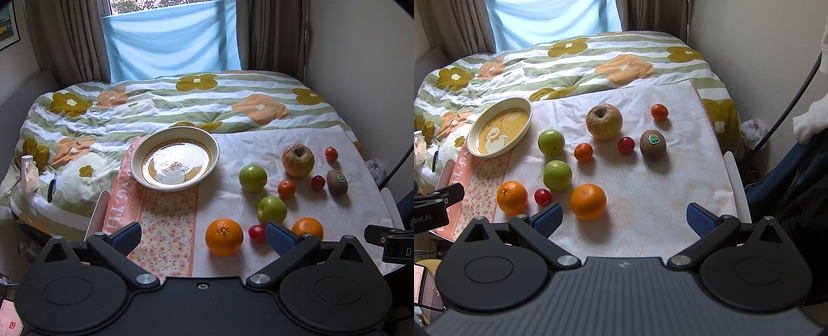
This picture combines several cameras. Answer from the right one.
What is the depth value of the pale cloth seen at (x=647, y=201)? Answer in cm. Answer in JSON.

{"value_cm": 31.9}

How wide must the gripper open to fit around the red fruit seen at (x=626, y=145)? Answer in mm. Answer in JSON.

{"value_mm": 32}

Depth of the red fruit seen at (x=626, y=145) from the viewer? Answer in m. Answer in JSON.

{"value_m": 0.363}

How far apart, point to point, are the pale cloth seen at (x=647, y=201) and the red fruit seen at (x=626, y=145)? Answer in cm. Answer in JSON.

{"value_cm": 11.3}

